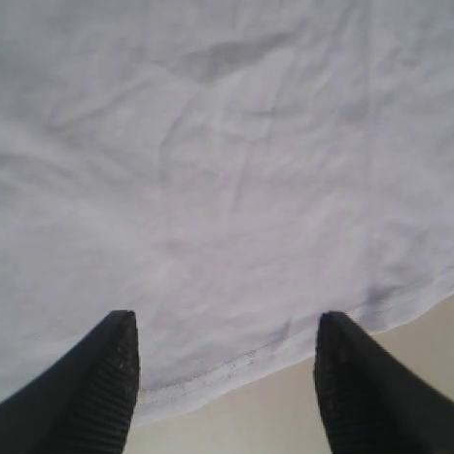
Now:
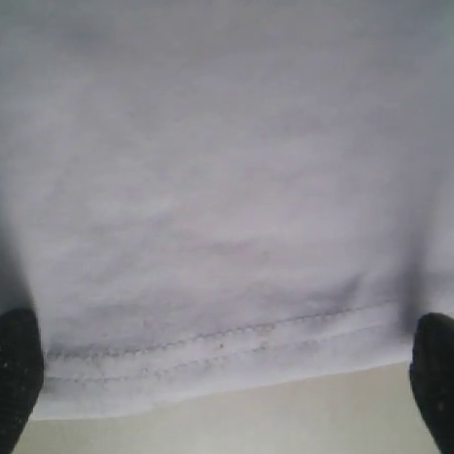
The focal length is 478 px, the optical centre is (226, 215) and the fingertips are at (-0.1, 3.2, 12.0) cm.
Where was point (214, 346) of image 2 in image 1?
[231, 366]
